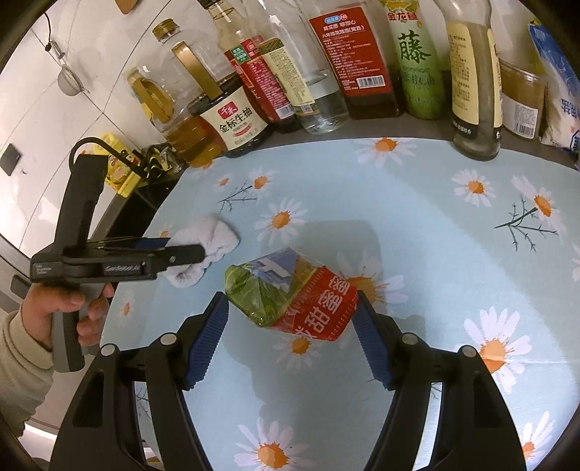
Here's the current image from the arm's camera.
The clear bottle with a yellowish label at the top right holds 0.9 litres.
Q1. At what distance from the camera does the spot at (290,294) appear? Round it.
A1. About 0.10 m.

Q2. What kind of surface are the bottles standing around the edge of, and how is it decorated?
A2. It is a light blue surface decorated with white daisies.

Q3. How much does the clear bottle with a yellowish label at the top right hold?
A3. 0.9 litres

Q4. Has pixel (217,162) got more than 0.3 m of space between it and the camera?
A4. Yes

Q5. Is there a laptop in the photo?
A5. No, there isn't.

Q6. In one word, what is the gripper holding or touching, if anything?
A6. Wrapper

